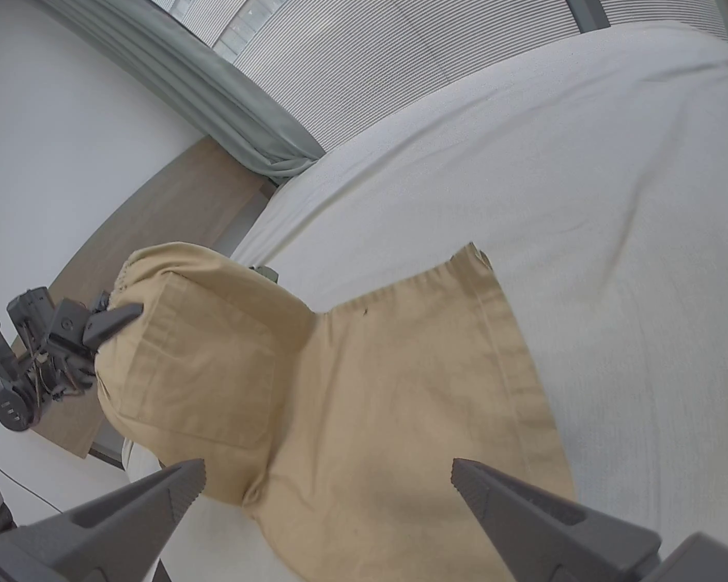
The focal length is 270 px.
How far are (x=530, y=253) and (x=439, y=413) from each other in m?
0.155

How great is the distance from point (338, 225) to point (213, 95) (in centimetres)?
109.2

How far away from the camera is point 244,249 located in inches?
36.41

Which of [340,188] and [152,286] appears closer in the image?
[152,286]

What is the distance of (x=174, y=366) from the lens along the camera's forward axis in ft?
0.557

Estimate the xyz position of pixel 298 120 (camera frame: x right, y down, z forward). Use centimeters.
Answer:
(-29.7, -85.0, 119.7)

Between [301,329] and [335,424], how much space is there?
121mm

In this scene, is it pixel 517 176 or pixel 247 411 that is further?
pixel 517 176

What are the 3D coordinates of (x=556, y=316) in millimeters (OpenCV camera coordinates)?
(137, 14, 171)

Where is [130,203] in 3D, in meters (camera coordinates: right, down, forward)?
(-0.878, -0.374, 0.789)

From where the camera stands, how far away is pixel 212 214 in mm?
1053

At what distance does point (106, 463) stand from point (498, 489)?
105.2 cm

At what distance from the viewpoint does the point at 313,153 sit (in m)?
1.249

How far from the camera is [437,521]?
4.93 inches

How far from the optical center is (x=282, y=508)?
18.1 centimetres

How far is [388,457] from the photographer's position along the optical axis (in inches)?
6.83

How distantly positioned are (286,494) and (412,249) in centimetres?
29.4

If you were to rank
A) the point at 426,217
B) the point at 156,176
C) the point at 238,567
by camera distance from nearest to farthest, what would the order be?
the point at 238,567, the point at 426,217, the point at 156,176

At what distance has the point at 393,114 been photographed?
0.957 meters

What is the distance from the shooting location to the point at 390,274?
315 millimetres

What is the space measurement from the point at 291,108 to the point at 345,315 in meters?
1.282

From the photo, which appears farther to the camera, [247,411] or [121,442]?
[121,442]

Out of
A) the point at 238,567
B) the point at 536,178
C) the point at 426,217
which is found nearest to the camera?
the point at 238,567
